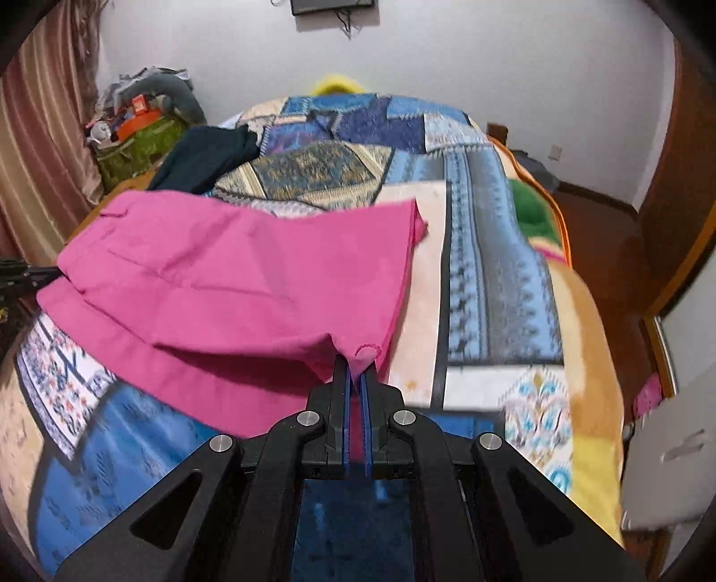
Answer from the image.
In this photo, of the spot at pixel [334, 524] and the spot at pixel [292, 247], the one closer to the camera is the spot at pixel [334, 524].
The camera is separated from the spot at pixel [402, 256] by 217 millimeters.
The distance from the camera to the spot at pixel [220, 116] is 1306 millimeters.
The spot at pixel [238, 235] is at a depth of 206 millimeters.
The estimated depth of the spot at pixel [569, 180] from the camera is 1239 millimeters.
The spot at pixel [379, 294] has a depth from the camera of 188 millimeters.
